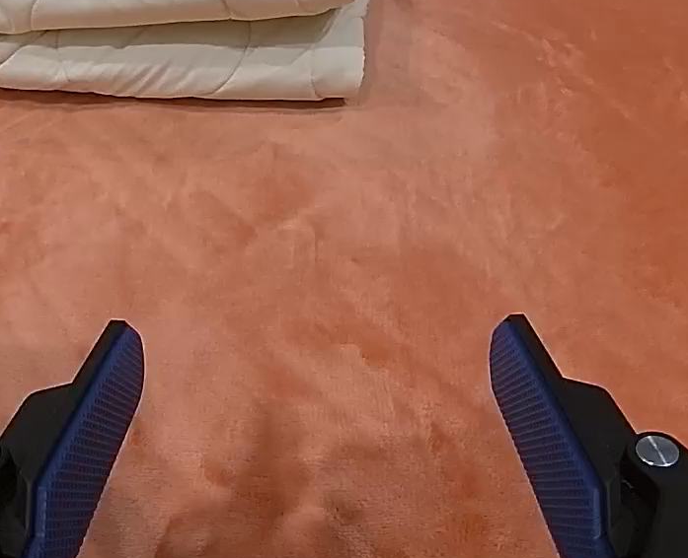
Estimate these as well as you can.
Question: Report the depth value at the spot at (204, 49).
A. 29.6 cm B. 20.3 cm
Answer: A. 29.6 cm

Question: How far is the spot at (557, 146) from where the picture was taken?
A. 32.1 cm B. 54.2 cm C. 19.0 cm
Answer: A. 32.1 cm

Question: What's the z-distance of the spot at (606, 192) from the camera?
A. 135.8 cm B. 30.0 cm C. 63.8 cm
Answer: B. 30.0 cm

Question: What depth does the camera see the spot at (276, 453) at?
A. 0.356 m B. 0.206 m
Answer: B. 0.206 m

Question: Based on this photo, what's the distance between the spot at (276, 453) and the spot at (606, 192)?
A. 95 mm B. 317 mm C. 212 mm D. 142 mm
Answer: C. 212 mm

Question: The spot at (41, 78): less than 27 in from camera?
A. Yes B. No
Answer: A. Yes

